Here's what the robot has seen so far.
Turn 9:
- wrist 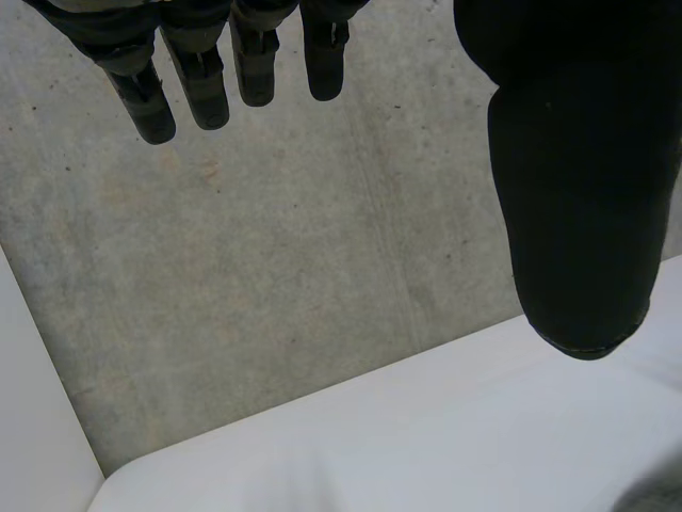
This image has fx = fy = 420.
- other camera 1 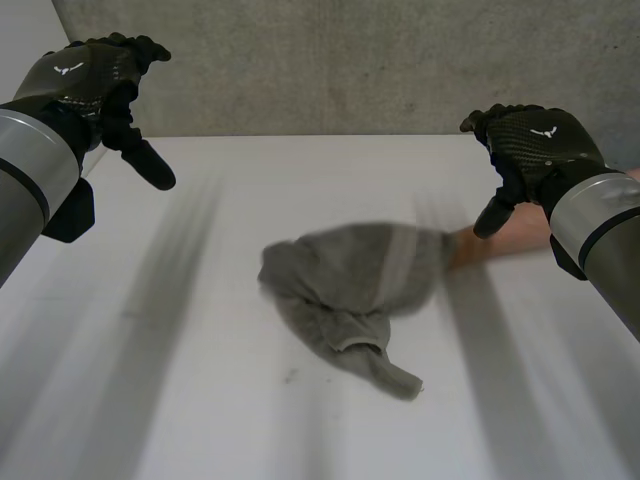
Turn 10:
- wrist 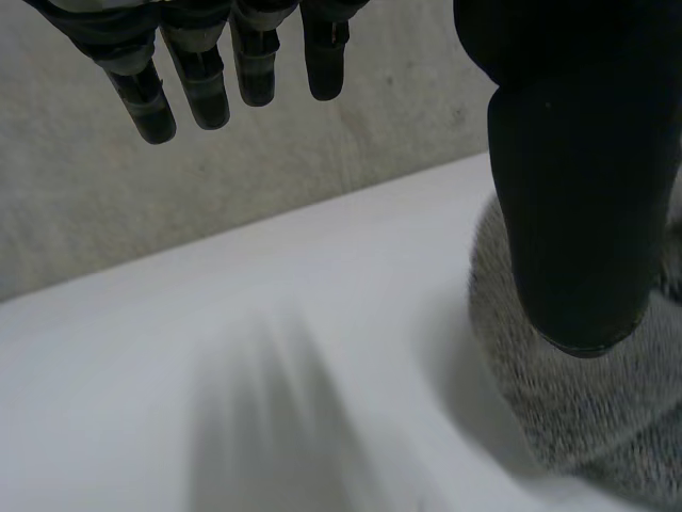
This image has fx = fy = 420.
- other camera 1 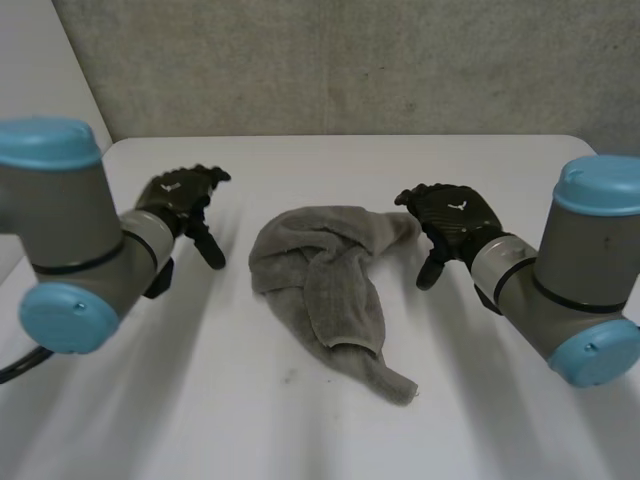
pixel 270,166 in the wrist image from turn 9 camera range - 67.1 cm
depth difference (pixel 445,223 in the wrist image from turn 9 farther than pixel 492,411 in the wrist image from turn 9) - 20.0 cm
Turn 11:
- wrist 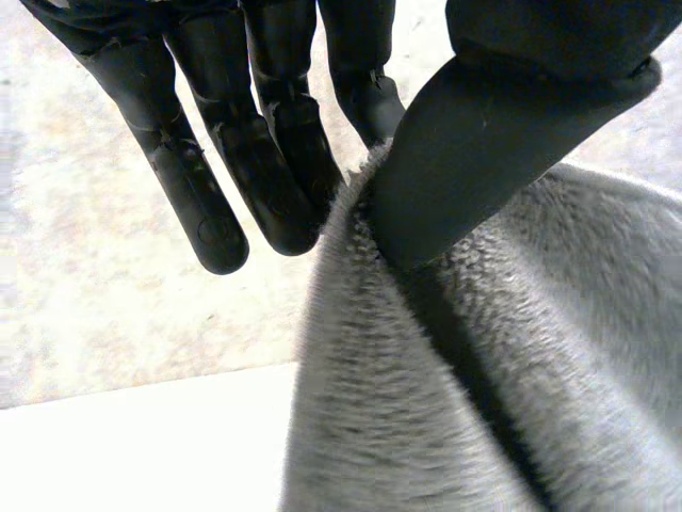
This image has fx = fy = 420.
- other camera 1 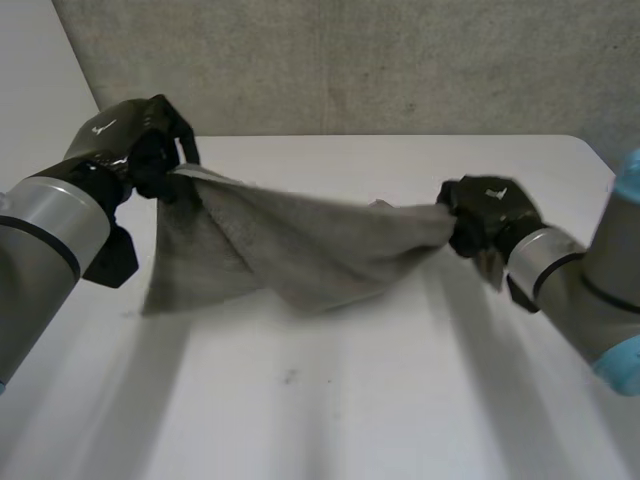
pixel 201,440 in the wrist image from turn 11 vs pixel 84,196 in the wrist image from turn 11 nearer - Pixel 201,440 in the wrist image from turn 11
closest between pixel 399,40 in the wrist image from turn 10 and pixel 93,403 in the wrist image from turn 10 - Pixel 93,403 in the wrist image from turn 10
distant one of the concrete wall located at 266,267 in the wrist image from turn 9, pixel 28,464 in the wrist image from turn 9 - The concrete wall located at 266,267 in the wrist image from turn 9
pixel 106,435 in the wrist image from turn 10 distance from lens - 28.6 cm
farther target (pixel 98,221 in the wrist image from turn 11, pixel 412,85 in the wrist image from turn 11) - Pixel 412,85 in the wrist image from turn 11
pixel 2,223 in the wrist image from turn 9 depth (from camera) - 61.0 cm
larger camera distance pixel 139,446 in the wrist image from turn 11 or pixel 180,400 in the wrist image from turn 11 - Pixel 180,400 in the wrist image from turn 11
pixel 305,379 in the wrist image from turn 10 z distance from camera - 29.7 cm
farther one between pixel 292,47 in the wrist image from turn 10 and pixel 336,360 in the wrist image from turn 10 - Pixel 292,47 in the wrist image from turn 10
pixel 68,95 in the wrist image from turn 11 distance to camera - 59.3 cm
